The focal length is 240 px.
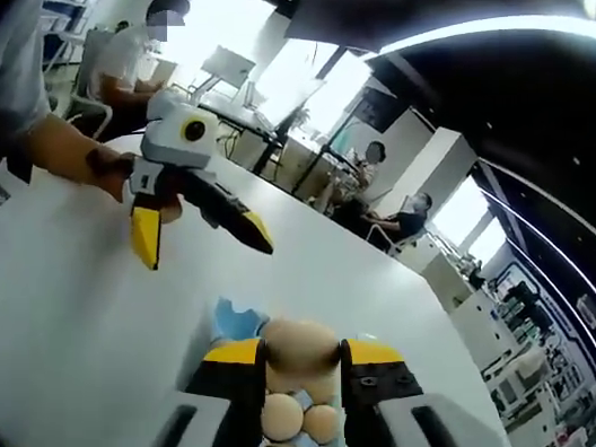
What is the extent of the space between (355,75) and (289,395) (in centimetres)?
469.6

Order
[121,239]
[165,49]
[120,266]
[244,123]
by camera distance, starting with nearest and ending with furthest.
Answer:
[120,266] → [121,239] → [244,123] → [165,49]

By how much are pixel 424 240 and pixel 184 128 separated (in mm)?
3463

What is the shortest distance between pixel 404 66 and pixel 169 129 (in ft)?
13.709

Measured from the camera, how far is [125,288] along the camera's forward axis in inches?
7.79

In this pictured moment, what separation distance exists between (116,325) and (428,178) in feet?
14.212

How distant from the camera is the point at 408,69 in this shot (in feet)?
9.846

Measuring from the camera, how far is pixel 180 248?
0.974 ft

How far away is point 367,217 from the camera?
223.3 cm

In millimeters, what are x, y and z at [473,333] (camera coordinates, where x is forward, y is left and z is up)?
(1702, -1743, -1085)

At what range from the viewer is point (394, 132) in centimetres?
422.9

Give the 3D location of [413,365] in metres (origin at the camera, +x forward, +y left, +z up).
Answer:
(0.381, -0.235, -0.288)

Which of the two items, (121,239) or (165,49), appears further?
(165,49)

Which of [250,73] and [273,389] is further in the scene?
[250,73]

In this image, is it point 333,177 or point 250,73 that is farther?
point 250,73

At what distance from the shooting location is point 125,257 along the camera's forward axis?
8.85 inches

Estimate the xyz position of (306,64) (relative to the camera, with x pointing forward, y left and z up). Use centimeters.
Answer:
(373.1, -14.0, 296.4)

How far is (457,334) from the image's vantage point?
2.186 ft

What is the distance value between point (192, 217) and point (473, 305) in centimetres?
264.2

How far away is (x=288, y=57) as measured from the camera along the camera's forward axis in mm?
3637

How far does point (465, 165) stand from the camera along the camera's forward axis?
3.573 meters

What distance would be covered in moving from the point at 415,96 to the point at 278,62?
8.675 feet

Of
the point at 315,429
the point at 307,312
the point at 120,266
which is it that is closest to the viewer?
the point at 315,429
